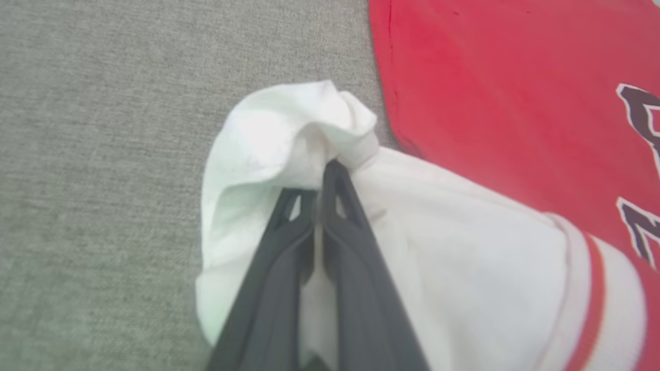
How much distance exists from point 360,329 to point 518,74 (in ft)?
0.55

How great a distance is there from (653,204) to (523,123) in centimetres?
6.4

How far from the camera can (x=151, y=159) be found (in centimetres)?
11.6

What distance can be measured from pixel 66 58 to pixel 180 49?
0.04m

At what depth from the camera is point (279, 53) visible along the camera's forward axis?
0.15 m

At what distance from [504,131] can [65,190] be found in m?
0.16

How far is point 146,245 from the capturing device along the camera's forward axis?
0.10 metres

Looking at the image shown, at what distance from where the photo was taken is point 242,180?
0.303 feet

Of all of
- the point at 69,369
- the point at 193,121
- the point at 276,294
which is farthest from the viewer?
the point at 193,121

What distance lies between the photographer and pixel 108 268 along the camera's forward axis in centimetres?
9.9

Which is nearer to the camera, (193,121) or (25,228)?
(25,228)

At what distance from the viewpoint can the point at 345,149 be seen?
97mm

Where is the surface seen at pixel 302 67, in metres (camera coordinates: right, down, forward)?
(-0.012, -0.050, 0.151)

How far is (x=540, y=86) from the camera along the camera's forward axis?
0.597 feet

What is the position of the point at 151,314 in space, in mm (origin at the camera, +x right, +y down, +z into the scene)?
(-46, 33, 97)

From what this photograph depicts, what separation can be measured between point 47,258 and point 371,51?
0.468 feet

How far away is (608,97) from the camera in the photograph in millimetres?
191

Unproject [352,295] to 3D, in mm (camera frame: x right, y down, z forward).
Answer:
(4, 20, 70)

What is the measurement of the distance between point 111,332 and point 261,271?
0.05m

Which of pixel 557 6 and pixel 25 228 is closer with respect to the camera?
pixel 25 228

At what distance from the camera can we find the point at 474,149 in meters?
0.14

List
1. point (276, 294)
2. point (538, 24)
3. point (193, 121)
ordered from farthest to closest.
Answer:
1. point (538, 24)
2. point (193, 121)
3. point (276, 294)
